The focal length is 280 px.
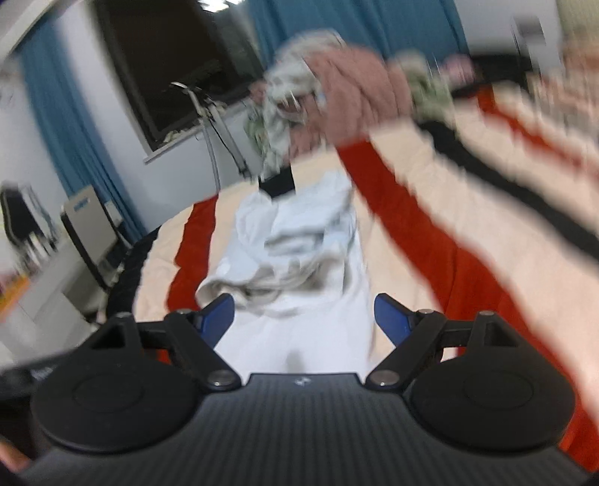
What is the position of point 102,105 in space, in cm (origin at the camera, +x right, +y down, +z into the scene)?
(-148.5, -93.0, 147.3)

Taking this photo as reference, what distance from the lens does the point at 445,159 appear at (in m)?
0.409

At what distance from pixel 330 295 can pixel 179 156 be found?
181.7 cm

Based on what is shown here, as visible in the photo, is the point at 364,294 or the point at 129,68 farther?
the point at 129,68

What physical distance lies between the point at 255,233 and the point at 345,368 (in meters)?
0.271

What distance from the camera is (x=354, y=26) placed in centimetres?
138.7

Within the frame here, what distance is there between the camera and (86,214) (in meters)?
1.137

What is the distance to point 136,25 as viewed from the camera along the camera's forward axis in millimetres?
1303

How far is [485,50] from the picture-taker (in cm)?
88.1

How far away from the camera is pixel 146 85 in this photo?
154.0 cm

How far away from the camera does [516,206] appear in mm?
261

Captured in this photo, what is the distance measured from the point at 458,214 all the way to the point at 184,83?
6.312 feet

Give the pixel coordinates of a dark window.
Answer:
[179, 63]

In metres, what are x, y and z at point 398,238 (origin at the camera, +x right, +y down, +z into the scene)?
(0.114, 0.007, 0.320)

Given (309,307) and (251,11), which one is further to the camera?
(251,11)

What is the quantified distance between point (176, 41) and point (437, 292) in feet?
6.907

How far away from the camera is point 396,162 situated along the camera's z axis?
0.466 meters

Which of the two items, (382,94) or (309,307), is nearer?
(309,307)
